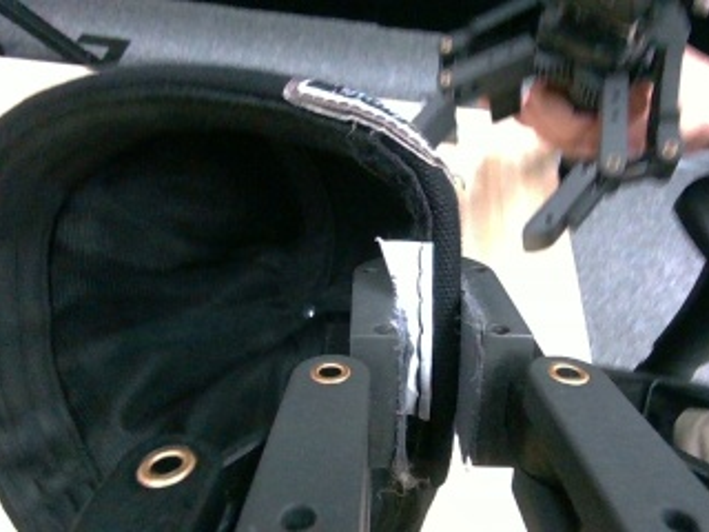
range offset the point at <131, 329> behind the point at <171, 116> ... 70 mm
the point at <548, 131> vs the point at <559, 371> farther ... the point at <548, 131>
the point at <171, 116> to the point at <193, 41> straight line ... 1497 mm
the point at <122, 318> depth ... 181 mm
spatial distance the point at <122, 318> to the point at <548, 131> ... 220 mm
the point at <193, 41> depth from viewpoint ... 1409 mm
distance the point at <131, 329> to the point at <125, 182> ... 54 mm
